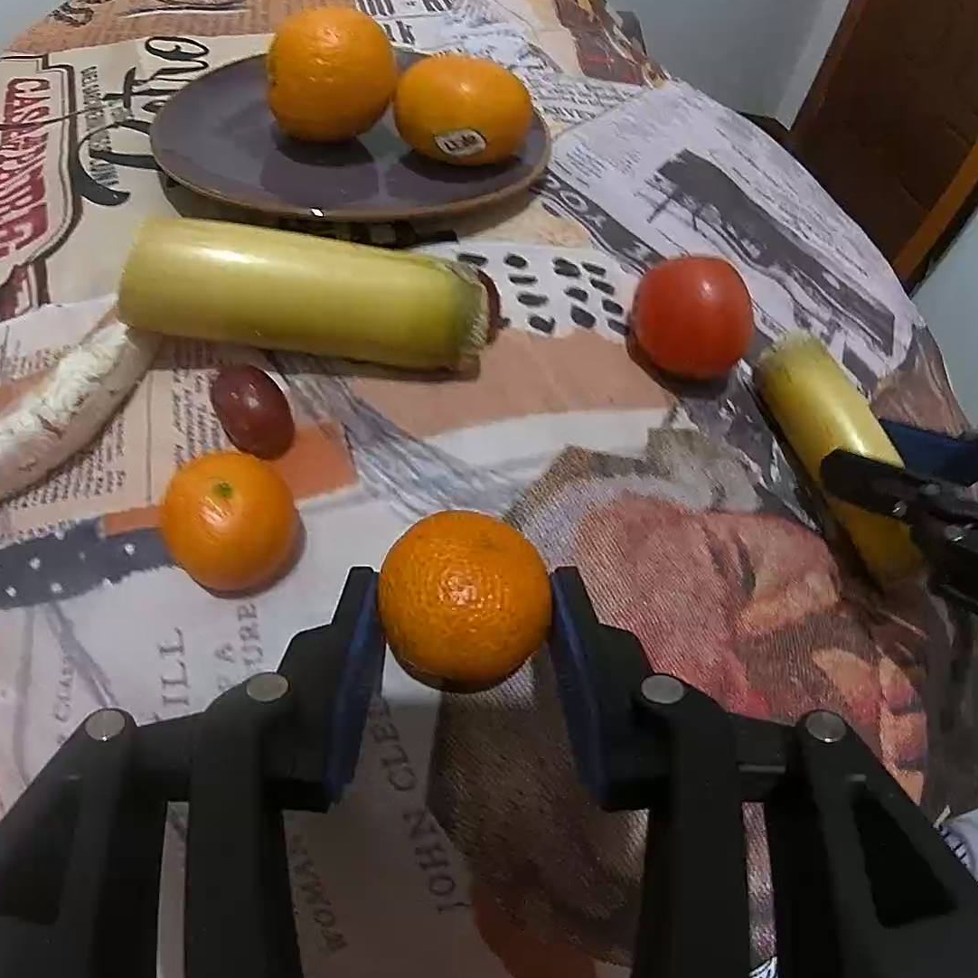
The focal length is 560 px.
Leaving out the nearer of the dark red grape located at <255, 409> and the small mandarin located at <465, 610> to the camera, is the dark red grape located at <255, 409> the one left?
Yes

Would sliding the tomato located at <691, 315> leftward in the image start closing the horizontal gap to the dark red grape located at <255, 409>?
Yes

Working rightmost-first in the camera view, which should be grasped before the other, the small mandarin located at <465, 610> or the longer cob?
The small mandarin

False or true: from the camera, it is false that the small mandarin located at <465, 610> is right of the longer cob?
False

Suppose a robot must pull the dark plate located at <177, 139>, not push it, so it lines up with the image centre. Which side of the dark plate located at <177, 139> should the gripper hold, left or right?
Right

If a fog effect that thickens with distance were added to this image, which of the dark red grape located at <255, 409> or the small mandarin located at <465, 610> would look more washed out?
The dark red grape

